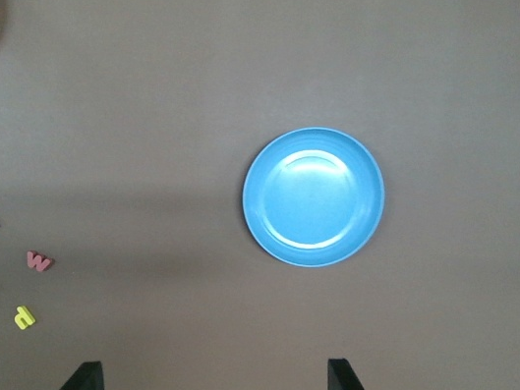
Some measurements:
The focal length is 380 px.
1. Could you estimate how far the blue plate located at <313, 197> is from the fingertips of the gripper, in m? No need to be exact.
I'd put it at 0.42m.
